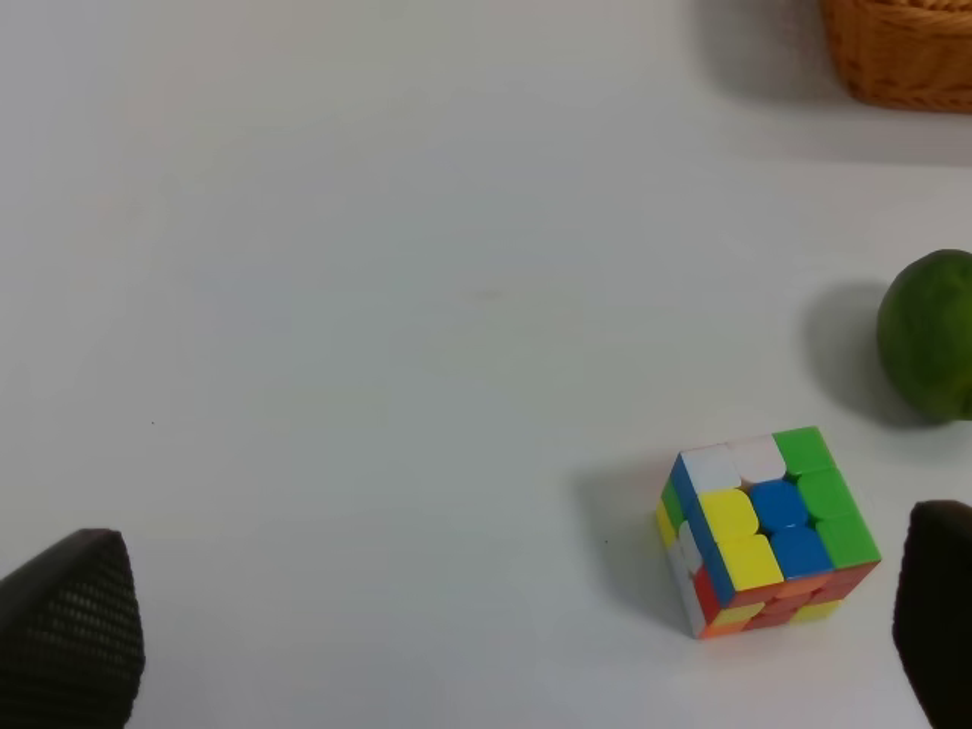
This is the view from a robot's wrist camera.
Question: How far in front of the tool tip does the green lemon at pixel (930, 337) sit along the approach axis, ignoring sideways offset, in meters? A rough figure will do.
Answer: 0.20 meters

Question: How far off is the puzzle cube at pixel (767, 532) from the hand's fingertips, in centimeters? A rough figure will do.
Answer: 17 centimeters

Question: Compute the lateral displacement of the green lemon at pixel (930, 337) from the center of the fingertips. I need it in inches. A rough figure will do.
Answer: 6 inches right

